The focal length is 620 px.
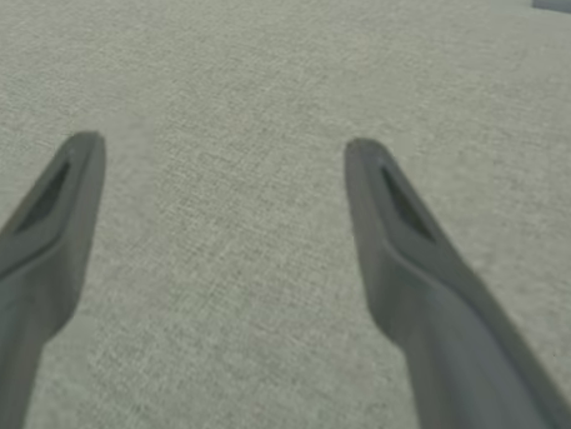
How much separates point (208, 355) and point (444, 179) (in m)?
0.105

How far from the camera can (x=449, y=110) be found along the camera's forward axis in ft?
0.845

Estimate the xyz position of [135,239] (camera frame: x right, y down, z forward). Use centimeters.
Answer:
(-5.3, 0.8, 21.5)

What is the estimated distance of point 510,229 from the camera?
209mm

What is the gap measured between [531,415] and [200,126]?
0.209 m

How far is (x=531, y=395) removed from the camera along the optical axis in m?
0.072

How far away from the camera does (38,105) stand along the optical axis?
28.3cm

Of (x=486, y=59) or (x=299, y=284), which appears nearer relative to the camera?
(x=299, y=284)

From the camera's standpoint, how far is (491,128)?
247 millimetres

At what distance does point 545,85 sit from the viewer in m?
0.268

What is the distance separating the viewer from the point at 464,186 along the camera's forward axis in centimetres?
22.4

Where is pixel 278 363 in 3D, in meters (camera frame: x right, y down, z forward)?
(-0.003, 0.041, 0.180)

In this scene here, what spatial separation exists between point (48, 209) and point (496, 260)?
15.0 centimetres

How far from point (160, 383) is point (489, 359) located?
12.3 centimetres

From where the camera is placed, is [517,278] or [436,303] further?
[517,278]

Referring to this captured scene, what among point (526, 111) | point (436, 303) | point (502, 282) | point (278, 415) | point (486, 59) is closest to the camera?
point (436, 303)

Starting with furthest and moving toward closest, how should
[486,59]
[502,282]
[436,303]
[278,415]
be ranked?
[486,59] > [502,282] > [278,415] > [436,303]

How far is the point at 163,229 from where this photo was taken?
21.8cm

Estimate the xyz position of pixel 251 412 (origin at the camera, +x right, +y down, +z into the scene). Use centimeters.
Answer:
(-0.9, 5.2, 17.1)

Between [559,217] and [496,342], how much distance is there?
0.151m

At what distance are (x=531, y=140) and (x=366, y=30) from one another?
4.55 inches

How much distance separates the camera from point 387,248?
0.289 feet

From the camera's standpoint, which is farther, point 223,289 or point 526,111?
point 526,111
